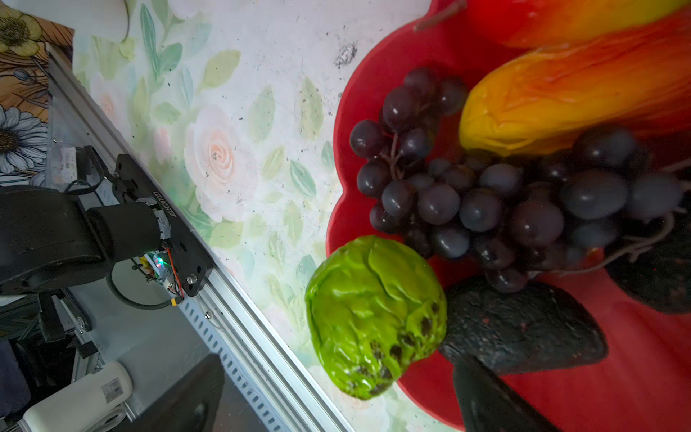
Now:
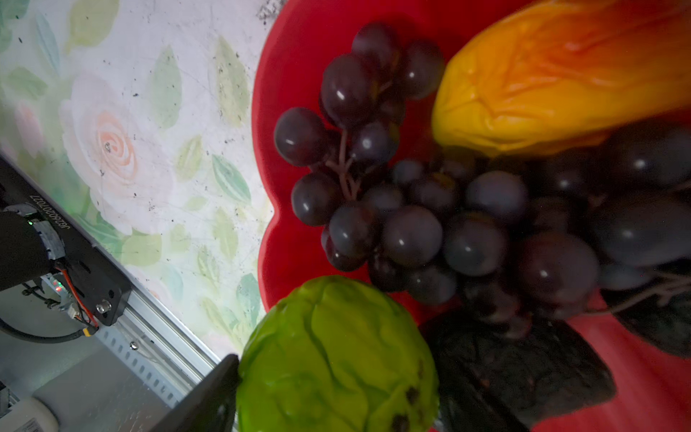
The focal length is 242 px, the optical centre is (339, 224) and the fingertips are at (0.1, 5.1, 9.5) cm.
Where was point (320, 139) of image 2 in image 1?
[379, 139]
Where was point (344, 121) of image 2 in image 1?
[396, 127]
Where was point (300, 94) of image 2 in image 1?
[366, 112]
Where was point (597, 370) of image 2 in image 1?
[587, 327]
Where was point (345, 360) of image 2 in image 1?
[392, 283]
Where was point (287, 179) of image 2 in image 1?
[352, 169]
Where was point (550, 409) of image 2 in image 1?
[539, 350]
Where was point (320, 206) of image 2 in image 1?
[376, 182]
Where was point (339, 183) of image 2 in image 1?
[389, 170]
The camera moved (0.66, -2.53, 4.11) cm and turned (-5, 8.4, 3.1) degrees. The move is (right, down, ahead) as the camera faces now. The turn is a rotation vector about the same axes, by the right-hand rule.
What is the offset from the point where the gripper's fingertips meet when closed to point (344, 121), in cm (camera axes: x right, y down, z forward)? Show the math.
Same point in image 1: (396, 127)
Lens distortion: small, but non-square pixels can throw off triangulation
Depth by eye ≈ 7.8 cm
Right of the camera ≈ 0.2 cm
Down from the camera ≈ -3.1 cm
From the fingertips = (right, down, depth) − fingertips = (0.2, -3.1, 7.8) − (0.1, 5.1, 9.5) = (0.1, -8.2, -1.7) cm
Would closing now pinch that exact spot? no
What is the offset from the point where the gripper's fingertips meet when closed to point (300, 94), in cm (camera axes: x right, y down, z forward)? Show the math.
Same point in image 1: (366, 112)
Lens distortion: small
With the camera's turn undone = (366, 112) rotated by (5, -8.4, -3.1) degrees = (324, 85)
Disparity in x = 324 − 300 = 24 px
Pixels from centre = 324 − 339 = -15 px
Depth = (focal length × move right − pixels from centre × move ahead) ÷ disparity = (242 × 0.66 − (-15) × 4.11) ÷ 24 = (159.72 − (-61.65)) ÷ 24 = 221.37 ÷ 24 = 9.2 cm
Right of the camera ≈ -1.5 cm
Down from the camera ≈ -4.6 cm
From the fingertips = (right, down, depth) − fingertips = (-1.5, -4.6, 9.2) − (0.1, 5.1, 9.5) = (-1.6, -9.7, -0.3) cm
Would closing now pinch that exact spot? no
